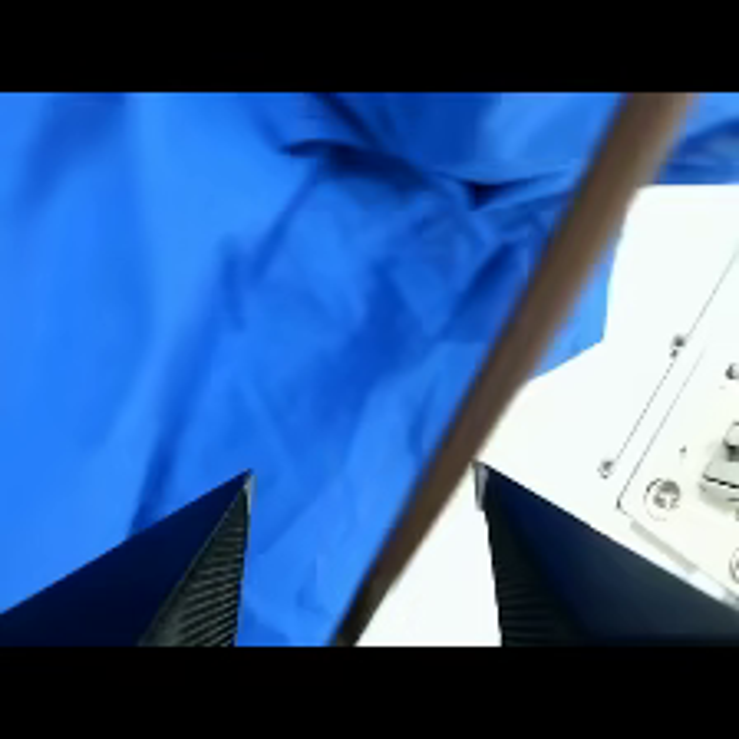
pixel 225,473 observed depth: 28.2cm
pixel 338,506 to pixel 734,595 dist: 22.3cm
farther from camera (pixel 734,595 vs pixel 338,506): pixel 734,595
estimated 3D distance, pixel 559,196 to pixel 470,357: 7.2cm
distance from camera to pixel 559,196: 30.3cm
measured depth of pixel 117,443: 26.9cm
